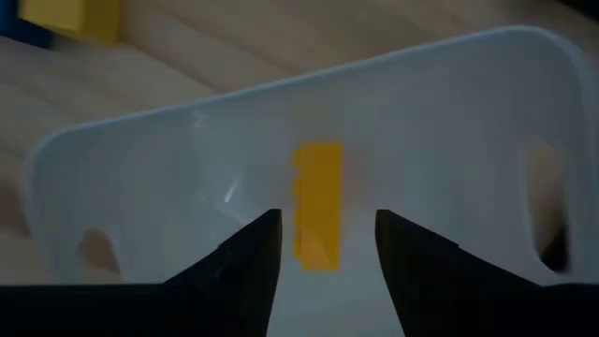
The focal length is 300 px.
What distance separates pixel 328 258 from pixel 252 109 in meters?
0.10

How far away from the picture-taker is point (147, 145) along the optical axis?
189 millimetres

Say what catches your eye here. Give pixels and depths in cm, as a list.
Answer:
- white bin [448,132]: 17.6 cm
- orange block [318,206]: 14.9 cm

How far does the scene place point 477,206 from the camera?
0.18m

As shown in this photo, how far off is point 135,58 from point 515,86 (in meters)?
0.23

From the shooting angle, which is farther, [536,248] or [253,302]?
[536,248]

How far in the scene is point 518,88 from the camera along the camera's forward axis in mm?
172

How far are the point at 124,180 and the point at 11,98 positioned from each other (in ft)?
0.28

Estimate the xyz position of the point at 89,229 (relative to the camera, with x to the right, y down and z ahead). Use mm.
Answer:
(-140, 39, 198)

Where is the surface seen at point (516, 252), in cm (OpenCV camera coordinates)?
(13.0, 5.0, 18.3)

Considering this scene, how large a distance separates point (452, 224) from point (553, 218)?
0.200 feet

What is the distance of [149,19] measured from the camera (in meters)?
0.18

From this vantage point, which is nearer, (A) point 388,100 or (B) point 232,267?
(B) point 232,267

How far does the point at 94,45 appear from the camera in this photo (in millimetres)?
184

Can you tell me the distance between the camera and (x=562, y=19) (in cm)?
16.9

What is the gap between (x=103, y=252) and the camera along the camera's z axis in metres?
0.20

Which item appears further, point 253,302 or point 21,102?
point 21,102

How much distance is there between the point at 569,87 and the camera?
0.563 feet
